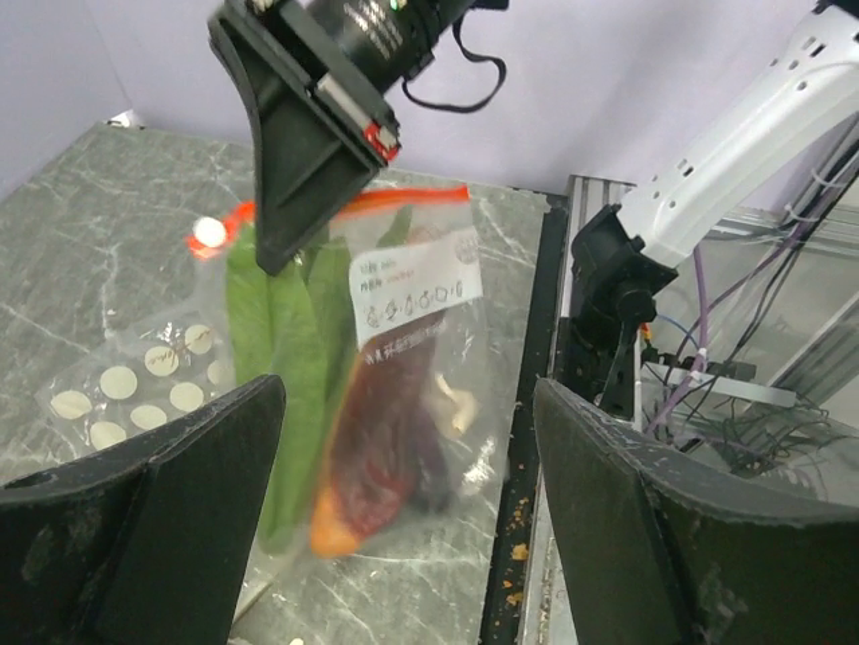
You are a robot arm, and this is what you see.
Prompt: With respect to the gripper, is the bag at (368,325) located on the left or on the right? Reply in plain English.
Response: The lateral correction needed for the bag at (368,325) is to the left.

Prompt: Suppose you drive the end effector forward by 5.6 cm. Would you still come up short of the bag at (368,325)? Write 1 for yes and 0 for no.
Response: 1

